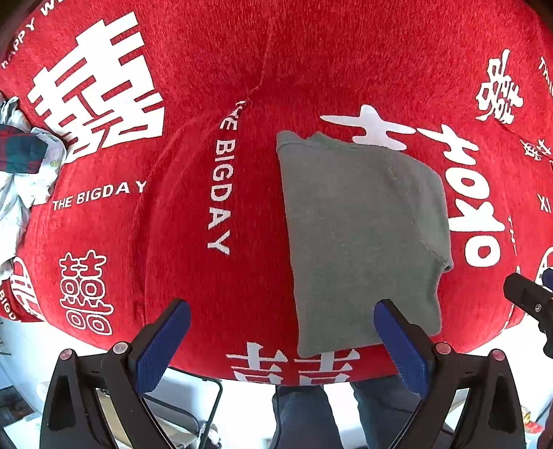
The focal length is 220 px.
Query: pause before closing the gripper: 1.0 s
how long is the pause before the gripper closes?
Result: 1.0 s
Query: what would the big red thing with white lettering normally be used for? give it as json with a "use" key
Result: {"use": "covering a bed or keeping warm"}
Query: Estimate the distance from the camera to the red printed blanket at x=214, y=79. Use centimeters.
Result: Seen from the camera, the red printed blanket at x=214, y=79 lies at a depth of 32.9 centimetres.
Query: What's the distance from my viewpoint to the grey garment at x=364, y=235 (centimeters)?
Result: The distance between the lens and the grey garment at x=364, y=235 is 25.6 centimetres.
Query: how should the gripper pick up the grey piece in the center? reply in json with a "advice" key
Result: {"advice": "pinch an edge of the grey piece gently and lift slowly, without grabbing the red layer underneath"}
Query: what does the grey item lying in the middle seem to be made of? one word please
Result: fabric
